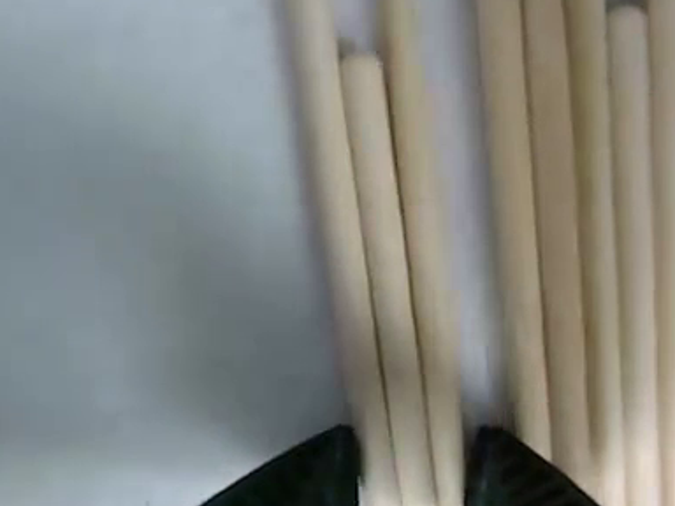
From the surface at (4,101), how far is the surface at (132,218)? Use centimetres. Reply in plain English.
My estimate is 2.3 centimeters.

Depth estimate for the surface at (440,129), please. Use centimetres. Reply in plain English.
Maybe 11.7 centimeters.

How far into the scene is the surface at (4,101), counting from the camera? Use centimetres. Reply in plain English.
Looks like 11.5 centimeters.

